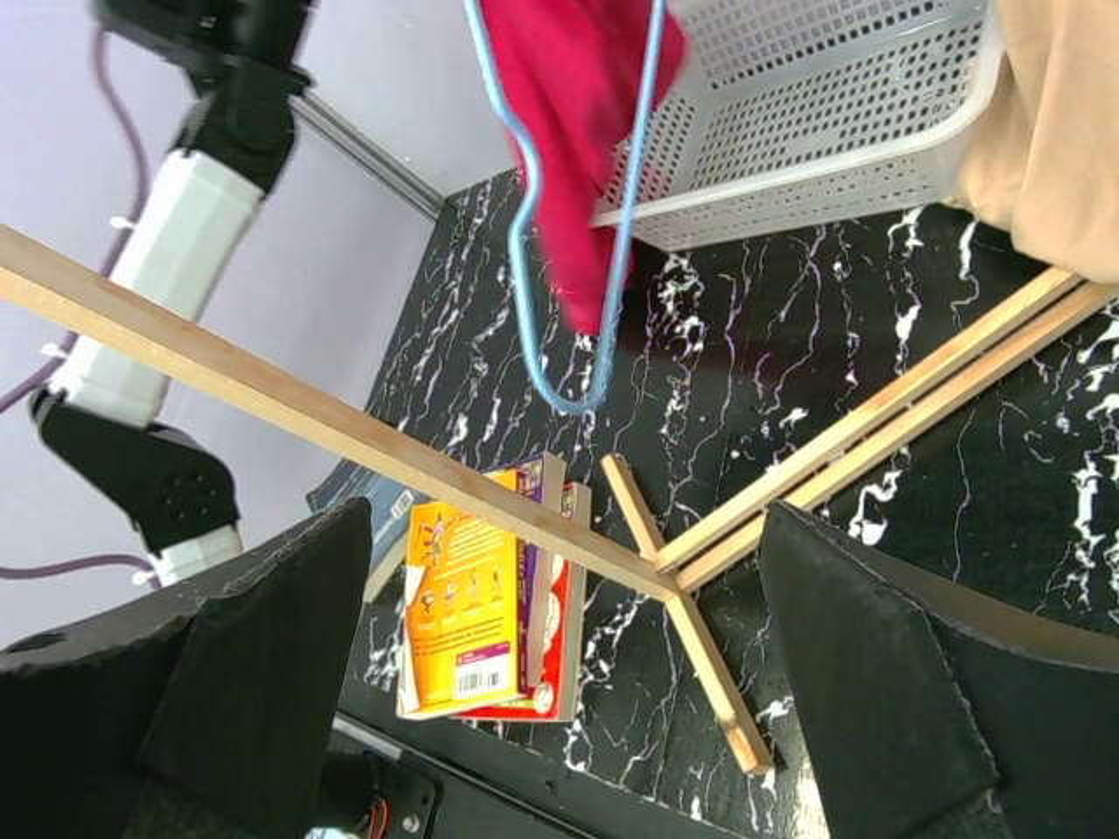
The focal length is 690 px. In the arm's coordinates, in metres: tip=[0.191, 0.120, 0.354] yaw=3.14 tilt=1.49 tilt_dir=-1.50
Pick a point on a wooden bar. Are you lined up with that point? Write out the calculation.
Wooden bar: pixel (48, 284)
Going straight down, the gripper lands at: (973, 730)
Gap right in the picture ≈ -0.152 m
Gap up in the picture ≈ 0.103 m
Picture right, in the arm's axes = (cos(yaw), sin(yaw)) = (cos(3.14), sin(3.14)) = (-1.000, 0.002)
Picture up, in the arm's axes = (-sin(yaw), cos(yaw)) = (-0.002, -1.000)
Move = gap right × picture right + gap up × picture up = -0.152 × (-1.000, 0.002) + 0.103 × (-0.002, -1.000) = (0.152, -0.103) m
Target = tip + move = (0.191, 0.120) + (0.152, -0.103) = (0.343, 0.017) m
Length of the move = √(0.152² + (-0.103)²) = 0.184 m
Lined up (within 0.02 m)? 0.184 ≥ 0.02, so no
